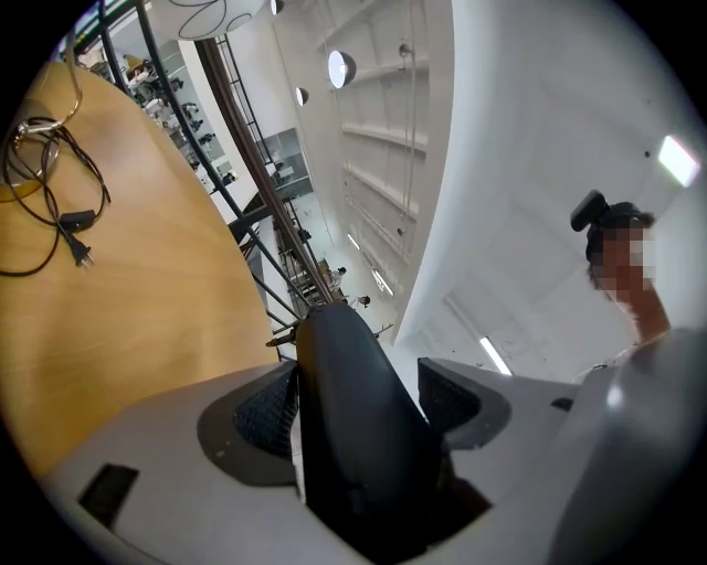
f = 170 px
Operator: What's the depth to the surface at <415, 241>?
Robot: About 1.88 m
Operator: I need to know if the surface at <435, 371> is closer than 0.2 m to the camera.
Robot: Yes
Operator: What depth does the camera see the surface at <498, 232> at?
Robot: About 2.01 m
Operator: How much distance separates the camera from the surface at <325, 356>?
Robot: About 0.09 m
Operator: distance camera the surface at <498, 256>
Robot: About 2.18 m
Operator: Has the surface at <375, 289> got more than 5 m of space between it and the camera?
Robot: Yes
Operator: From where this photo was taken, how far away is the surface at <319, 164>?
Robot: About 5.01 m
